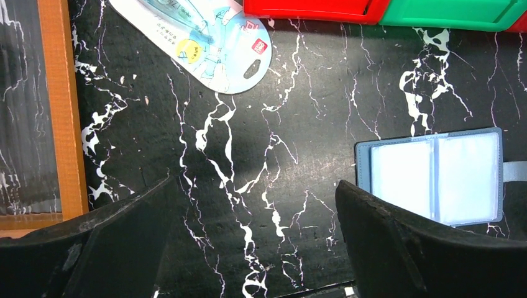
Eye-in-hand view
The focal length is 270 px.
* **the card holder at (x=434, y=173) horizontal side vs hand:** Right.
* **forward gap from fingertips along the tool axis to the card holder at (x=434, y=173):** 8.1 cm.
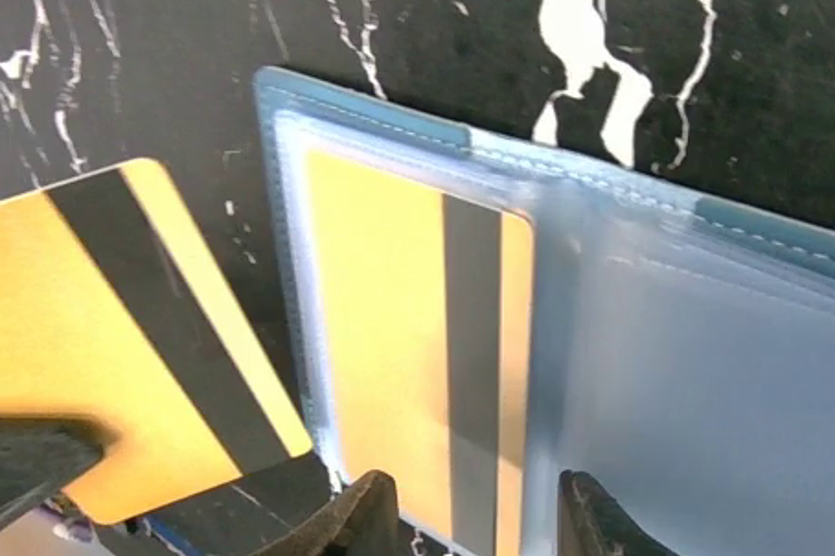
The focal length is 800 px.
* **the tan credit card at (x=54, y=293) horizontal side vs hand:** Left.
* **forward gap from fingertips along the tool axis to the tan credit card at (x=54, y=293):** 2.3 cm.
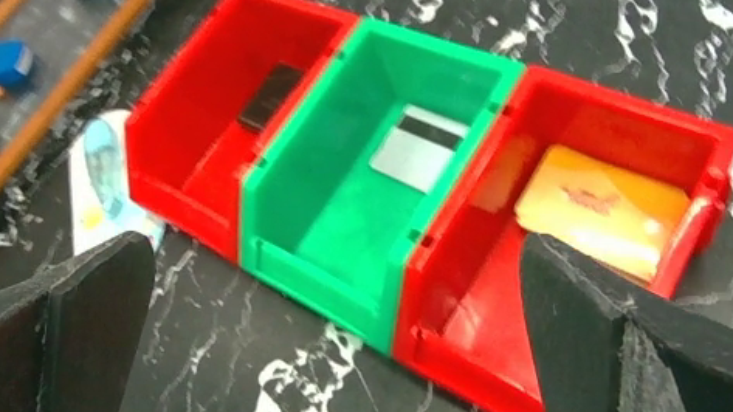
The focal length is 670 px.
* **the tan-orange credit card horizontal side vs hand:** Right.
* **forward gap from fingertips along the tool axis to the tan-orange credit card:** 15.3 cm.
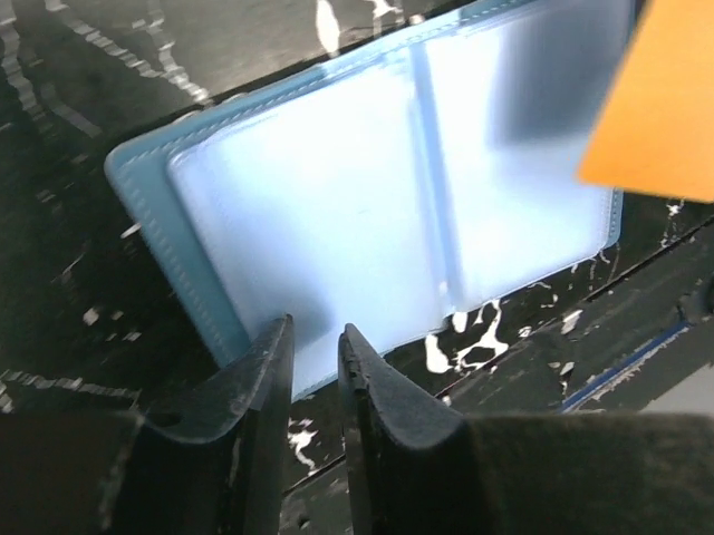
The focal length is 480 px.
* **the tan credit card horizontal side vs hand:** Right.
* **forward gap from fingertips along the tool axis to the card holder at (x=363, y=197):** 2.9 cm.
